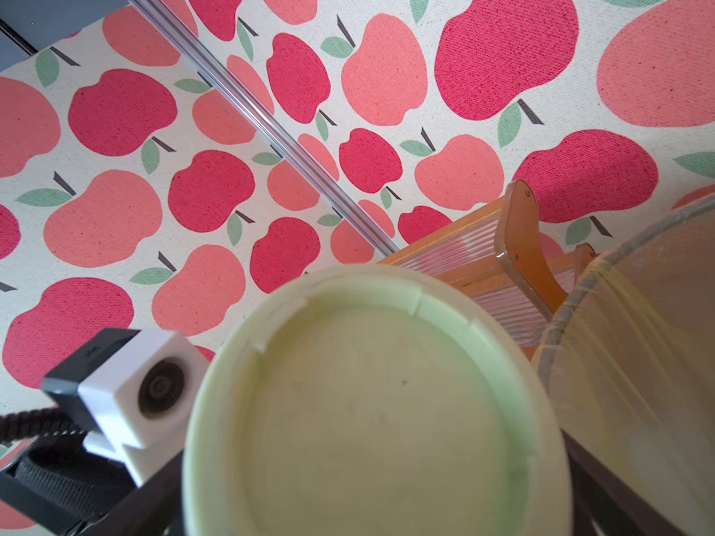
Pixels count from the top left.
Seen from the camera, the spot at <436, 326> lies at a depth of 8.3 centimeters.
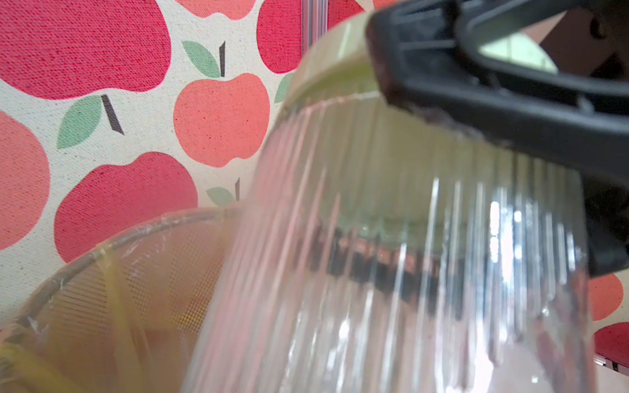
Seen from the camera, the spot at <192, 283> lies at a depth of 32.7 centimeters.
